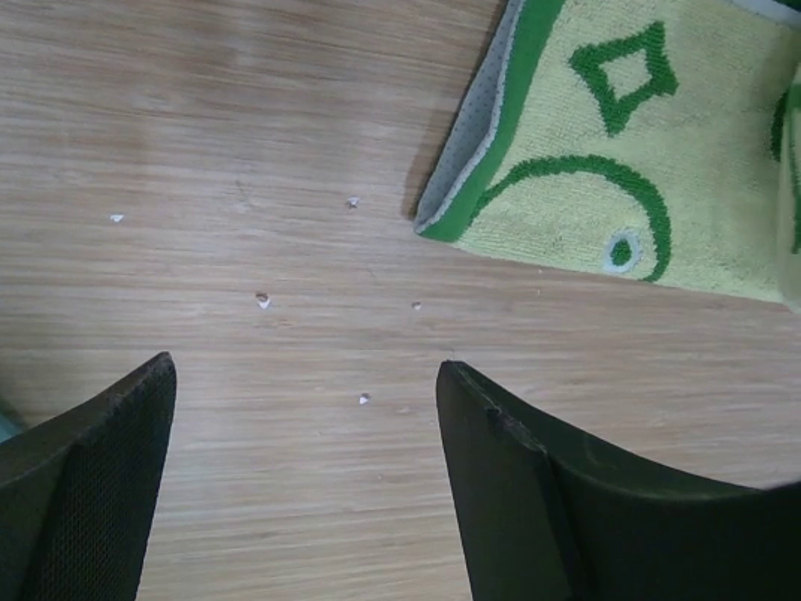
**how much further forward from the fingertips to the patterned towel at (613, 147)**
About 10.0 cm.

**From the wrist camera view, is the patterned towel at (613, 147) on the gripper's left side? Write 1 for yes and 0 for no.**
0

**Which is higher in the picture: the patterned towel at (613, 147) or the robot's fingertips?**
The patterned towel at (613, 147).

